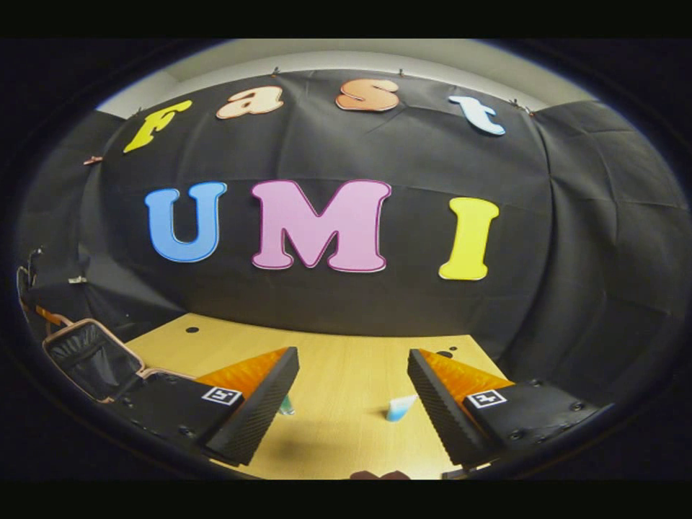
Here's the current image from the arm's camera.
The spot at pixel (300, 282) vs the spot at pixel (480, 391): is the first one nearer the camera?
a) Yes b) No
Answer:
b
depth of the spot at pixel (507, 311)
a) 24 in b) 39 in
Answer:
a
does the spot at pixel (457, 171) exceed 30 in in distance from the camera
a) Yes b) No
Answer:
b
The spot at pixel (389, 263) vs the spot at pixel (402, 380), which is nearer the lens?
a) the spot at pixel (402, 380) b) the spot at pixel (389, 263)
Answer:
a
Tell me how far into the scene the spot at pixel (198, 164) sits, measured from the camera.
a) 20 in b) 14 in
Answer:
a
